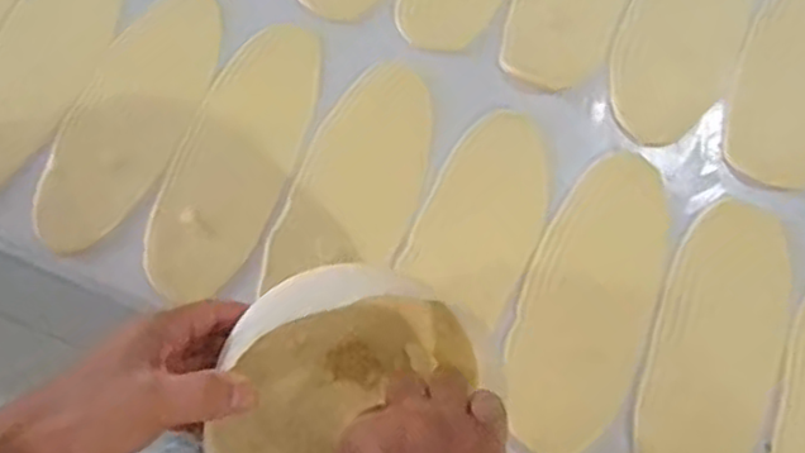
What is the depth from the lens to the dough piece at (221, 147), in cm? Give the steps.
Opposite edges: (300, 28), (170, 302)
Real size parallel to the image plane ≈ 23.6 cm
Size in the image = √((300 − 170)² + (302 − 28)²) = 303 px
Focal length ≈ 810 px
Distance = focal length × real size / size in the image = 810 × 23.6 / 303 = 63.1 cm
